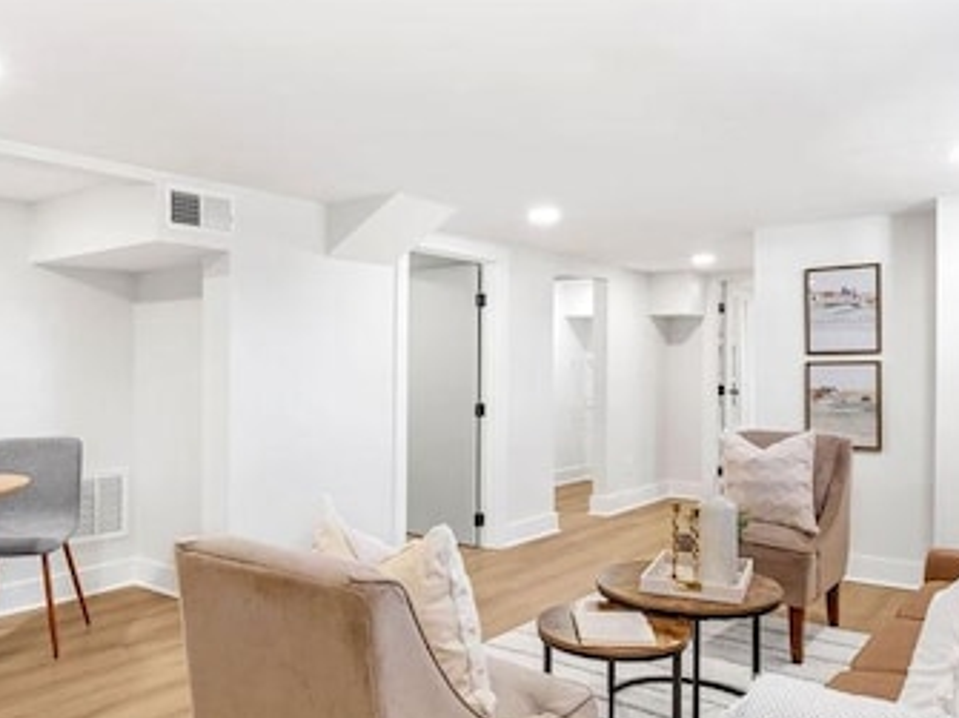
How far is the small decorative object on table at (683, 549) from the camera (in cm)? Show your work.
Endpoints: (685, 499), (685, 588)
Actual span ≈ 32.3 cm
Span in the image = 588 - 499 = 89 px
Focal length ≈ 840 px
Depth = focal length * actual span / span in the image = 840 * 32.3 / 89 = 304.9 cm
